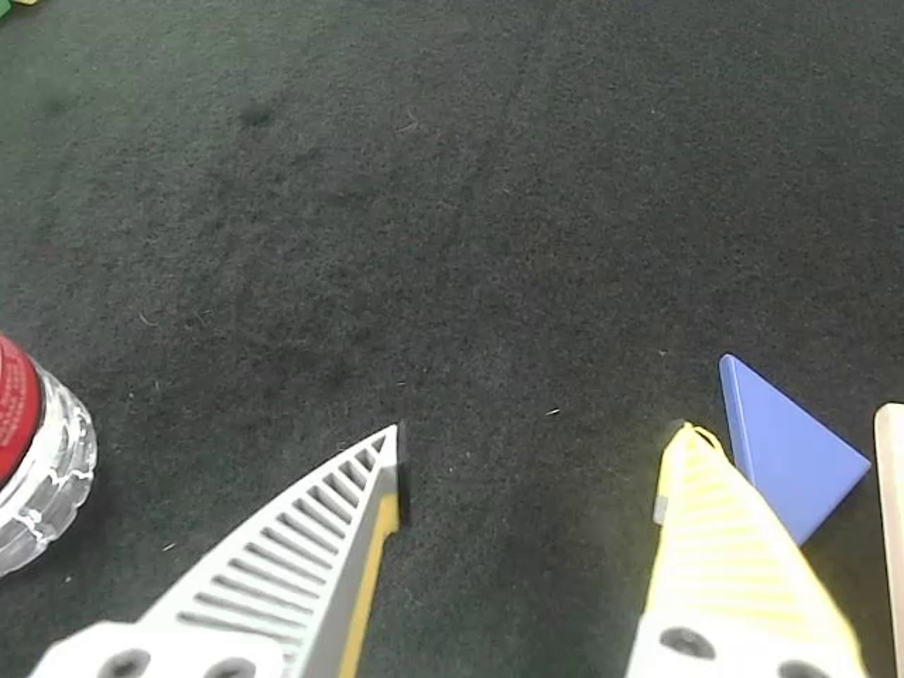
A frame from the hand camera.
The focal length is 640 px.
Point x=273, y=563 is 7.7 cm above the table.
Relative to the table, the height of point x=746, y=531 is 7.4 cm.
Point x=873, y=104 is 0.0 cm above the table.
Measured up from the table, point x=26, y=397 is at 3.9 cm.
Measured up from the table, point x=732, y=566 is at 7.7 cm.
